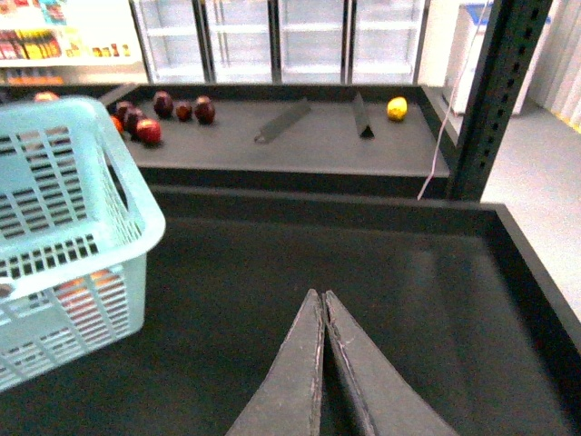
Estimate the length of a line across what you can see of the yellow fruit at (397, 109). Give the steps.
Real size: about 9.0 cm
Edges: (397, 96), (397, 122)
Size in the image = 122 - 96 = 26 px
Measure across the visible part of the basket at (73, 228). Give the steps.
Real size: about 30.7 cm
Edges: (83, 97), (83, 355)
Size in the image = 355 - 97 = 258 px
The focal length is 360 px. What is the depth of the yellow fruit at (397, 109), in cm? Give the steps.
Depth = focal length * real size / size in the image = 360 * 9.0 / 26 = 124.6 cm
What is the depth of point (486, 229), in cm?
72.4
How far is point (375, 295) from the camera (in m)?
0.618
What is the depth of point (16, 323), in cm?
30.1
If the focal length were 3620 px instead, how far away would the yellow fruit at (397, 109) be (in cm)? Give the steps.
Depth = focal length * real size / size in the image = 3620 * 9.0 / 26 = 1253.1 cm
